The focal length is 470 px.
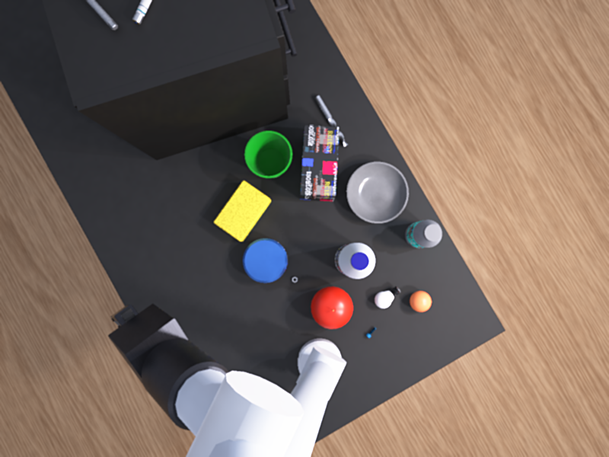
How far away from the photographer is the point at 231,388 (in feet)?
1.058

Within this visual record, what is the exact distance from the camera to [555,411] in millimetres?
1760

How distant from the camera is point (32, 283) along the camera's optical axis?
5.837ft

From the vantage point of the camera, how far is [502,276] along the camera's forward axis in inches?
70.30

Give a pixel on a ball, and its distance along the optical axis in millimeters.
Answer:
(420, 301), 879 millimeters

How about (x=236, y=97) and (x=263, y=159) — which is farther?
(x=263, y=159)

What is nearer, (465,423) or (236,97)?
(236,97)

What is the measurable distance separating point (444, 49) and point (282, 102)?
1.258 m

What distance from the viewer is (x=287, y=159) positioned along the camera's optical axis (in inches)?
35.18

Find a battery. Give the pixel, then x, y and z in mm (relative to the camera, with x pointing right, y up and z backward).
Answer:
(141,11), at (-212, 281, -603)

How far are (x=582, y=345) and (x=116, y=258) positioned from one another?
1.710 m

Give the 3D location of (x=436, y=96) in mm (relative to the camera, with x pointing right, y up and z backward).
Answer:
(517, 517, -1821)

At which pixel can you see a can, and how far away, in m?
(265, 260), 0.886 m

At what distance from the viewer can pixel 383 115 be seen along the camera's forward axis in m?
1.817

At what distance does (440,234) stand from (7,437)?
1817 millimetres

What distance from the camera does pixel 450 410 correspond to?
5.771 feet

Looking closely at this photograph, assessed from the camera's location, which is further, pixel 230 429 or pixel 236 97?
pixel 236 97

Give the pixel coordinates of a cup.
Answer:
(268,154)

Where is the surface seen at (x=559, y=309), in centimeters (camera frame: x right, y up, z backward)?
(97.3, -31.0, -178.0)

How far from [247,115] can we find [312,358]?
1.453 ft

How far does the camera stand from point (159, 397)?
15.59 inches
